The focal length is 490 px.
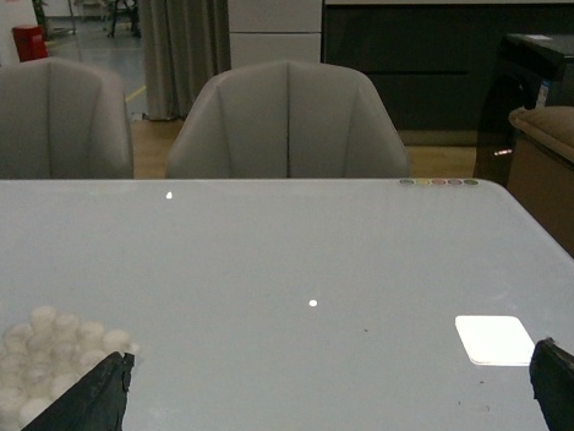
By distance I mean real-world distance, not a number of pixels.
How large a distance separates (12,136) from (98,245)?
534mm

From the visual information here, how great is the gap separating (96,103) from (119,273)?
52.2 centimetres

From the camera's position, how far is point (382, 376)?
18.08 inches

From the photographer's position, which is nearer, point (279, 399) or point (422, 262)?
point (279, 399)

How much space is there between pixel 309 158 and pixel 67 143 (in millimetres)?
511

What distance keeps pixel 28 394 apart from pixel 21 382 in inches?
0.73

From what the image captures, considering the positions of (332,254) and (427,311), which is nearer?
(427,311)

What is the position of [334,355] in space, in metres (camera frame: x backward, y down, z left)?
(-0.485, 0.141, -0.048)

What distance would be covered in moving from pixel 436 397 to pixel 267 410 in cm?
15.4

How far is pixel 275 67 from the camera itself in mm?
1024

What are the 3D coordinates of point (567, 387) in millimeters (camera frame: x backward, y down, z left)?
(-87, 31, -51)

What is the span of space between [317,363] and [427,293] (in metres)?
0.186

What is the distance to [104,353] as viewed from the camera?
1.440 feet

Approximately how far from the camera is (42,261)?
642mm

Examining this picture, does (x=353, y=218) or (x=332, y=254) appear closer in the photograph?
(x=332, y=254)

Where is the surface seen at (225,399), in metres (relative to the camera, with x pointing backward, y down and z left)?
(-0.427, 0.166, 0.055)

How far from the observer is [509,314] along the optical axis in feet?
1.808

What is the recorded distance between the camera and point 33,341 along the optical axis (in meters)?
0.448

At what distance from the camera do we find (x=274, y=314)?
54.5cm

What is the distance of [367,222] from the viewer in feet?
2.473

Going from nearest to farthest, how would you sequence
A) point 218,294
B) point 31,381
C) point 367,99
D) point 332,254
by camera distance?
point 31,381, point 218,294, point 332,254, point 367,99

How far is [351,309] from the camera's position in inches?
21.89

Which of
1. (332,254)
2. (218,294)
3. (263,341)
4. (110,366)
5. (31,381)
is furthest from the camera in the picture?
(332,254)
